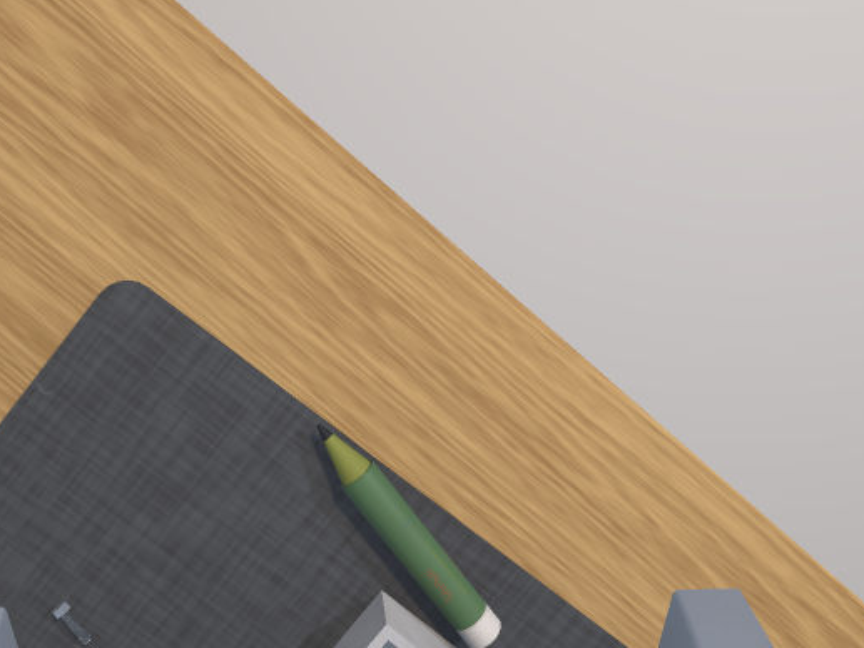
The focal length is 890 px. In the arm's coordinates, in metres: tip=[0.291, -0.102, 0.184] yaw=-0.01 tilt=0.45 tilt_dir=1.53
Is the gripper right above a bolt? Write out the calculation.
Bolt: at (71, 622)
Spot straight below the gripper: (328, 328)
Offset right in the image: about -0.107 m
Offset up in the image: about -0.118 m
Image right, in the arm's axes = (cos(yaw), sin(yaw)) = (cos(-0.01), sin(-0.01)) = (1.000, -0.010)
Image up, in the arm's axes = (-sin(yaw), cos(yaw)) = (0.010, 1.000)
Move = offset right * image right + offset up * image up = -0.107 * (1.000, -0.010) + (-0.118) * (0.010, 1.000) = (-0.108, -0.117) m
New position = tip + move = (0.291, -0.102) + (-0.108, -0.117) = (0.183, -0.219) m
Distance to move = sqrt((-0.108)^2 + (-0.117)^2) = 0.159 m
Lined up (within 0.02 m)? 0.159 >= 0.02, so no
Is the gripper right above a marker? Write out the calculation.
Marker: at (413, 543)
Spot straight below the gripper: (328, 328)
Offset right in the image: about 0.033 m
Offset up in the image: about -0.084 m
Image right, in the arm's axes = (cos(yaw), sin(yaw)) = (cos(-0.01), sin(-0.01)) = (1.000, -0.010)
Image up, in the arm's axes = (-sin(yaw), cos(yaw)) = (0.010, 1.000)
Move = offset right * image right + offset up * image up = 0.033 * (1.000, -0.010) + (-0.084) * (0.010, 1.000) = (0.032, -0.084) m
New position = tip + move = (0.291, -0.102) + (0.032, -0.084) = (0.323, -0.186) m
Distance to move = sqrt(0.032^2 + (-0.084)^2) = 0.090 m
Lined up (within 0.02 m)? 0.090 >= 0.02, so no
